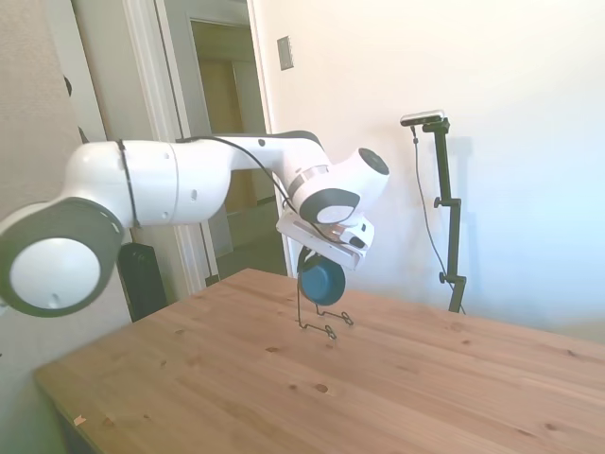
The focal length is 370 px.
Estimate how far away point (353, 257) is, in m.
0.78
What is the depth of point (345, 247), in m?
0.77
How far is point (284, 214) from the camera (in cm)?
76.4
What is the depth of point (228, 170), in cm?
50.6
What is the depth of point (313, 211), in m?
0.61
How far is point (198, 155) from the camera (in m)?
0.47
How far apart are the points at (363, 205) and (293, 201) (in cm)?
13.2
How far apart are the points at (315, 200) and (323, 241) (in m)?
0.20
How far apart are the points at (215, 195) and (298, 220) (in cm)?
30.5
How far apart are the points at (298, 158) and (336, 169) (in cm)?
6.7
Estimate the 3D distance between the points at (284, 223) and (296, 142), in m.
0.19
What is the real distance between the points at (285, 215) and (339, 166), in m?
0.19
